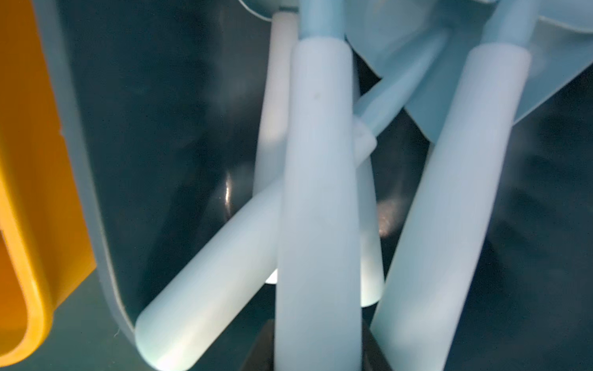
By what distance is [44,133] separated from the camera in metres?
0.088

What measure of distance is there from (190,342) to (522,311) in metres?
0.126

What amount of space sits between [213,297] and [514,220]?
0.129 metres

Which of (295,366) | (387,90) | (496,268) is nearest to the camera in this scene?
(295,366)

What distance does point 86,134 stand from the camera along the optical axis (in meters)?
0.071

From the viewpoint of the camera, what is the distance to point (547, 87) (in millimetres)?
86

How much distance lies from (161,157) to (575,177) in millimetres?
149

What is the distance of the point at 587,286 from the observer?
3.28 inches

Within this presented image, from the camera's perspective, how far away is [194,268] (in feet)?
0.294

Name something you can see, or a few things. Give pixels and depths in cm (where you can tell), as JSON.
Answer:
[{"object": "dark blue-grey box", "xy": [154, 109], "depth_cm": 9.1}, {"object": "light blue shovel", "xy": [320, 170]}]

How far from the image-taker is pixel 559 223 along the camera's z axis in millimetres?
95

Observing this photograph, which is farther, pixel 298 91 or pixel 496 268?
pixel 496 268

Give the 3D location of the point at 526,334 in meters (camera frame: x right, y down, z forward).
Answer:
(0.090, 0.054, 0.098)

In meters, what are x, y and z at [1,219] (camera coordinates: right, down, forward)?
(-0.089, 0.010, 0.085)

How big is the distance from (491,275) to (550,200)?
4.1 centimetres

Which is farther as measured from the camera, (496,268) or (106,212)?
(496,268)

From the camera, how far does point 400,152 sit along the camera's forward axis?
0.404 ft

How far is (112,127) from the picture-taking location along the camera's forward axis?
0.254 ft
